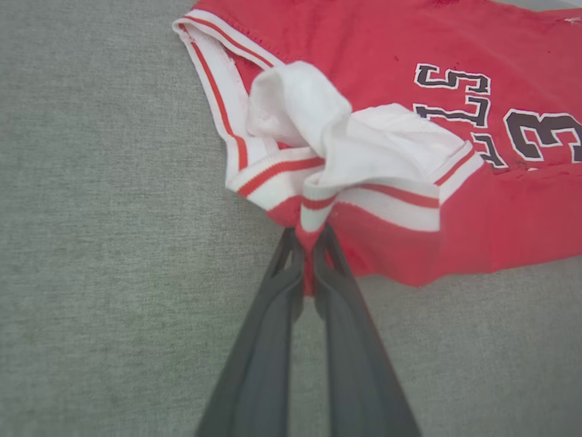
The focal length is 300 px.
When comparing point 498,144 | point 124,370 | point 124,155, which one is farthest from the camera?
point 498,144

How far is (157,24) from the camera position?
0.635 ft

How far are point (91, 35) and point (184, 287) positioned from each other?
16.4cm

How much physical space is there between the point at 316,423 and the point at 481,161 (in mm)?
168

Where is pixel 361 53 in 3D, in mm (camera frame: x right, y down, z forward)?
(50, -119, 206)

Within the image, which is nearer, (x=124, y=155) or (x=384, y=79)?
(x=124, y=155)

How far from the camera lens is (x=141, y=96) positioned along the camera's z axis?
17.4 centimetres

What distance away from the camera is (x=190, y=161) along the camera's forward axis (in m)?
0.166

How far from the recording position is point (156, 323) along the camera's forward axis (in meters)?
0.141

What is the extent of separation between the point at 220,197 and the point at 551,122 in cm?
26.4

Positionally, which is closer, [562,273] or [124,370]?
[124,370]

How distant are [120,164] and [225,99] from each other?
0.066m

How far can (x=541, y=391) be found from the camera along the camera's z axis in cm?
16.4

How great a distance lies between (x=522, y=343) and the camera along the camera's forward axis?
0.168m

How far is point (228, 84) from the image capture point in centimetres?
18.0

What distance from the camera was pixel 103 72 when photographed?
0.576 feet

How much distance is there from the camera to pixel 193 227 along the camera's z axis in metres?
0.155

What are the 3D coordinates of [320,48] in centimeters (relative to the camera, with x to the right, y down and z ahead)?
(2.0, -11.8, 20.0)

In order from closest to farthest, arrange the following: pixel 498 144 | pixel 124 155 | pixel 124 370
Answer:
pixel 124 370 → pixel 124 155 → pixel 498 144

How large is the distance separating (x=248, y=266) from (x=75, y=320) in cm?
7.7

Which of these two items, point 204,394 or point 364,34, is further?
point 364,34

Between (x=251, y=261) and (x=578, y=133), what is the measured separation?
0.902ft

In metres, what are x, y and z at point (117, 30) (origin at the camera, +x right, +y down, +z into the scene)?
(-0.108, -0.117, 0.188)
